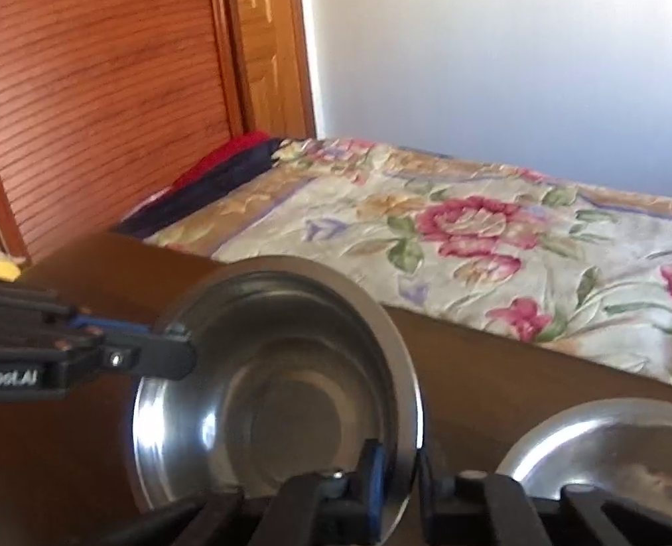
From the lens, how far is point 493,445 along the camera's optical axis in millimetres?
217

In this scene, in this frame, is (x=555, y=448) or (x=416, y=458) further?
(x=555, y=448)

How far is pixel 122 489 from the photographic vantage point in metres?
0.224

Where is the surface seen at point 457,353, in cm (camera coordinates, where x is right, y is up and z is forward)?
(7.0, -4.6, 27.5)

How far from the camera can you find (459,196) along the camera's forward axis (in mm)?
1092

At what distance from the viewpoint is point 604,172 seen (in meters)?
1.671

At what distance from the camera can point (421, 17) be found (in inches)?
71.26

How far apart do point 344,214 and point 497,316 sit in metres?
0.451

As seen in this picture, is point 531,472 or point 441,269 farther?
point 441,269

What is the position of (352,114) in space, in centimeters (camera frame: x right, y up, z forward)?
(6.3, 75.2, 224.5)

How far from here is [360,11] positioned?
1949 mm

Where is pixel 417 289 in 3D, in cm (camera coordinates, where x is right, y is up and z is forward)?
(13.6, -2.7, 81.3)

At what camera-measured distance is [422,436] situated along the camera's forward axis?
12.0 centimetres

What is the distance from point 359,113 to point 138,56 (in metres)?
1.352

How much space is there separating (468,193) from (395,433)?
104.5 cm

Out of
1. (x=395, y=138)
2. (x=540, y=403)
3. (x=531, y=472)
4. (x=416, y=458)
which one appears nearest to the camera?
(x=416, y=458)

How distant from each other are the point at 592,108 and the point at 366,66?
98.9 centimetres

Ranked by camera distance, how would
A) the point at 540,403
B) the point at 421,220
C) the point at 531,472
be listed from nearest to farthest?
the point at 531,472
the point at 540,403
the point at 421,220

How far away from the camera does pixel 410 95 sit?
6.639ft

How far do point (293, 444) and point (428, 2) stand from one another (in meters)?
2.004

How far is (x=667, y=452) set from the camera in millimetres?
159

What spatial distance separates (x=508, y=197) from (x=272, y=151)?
2.146 feet

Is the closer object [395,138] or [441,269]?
[441,269]
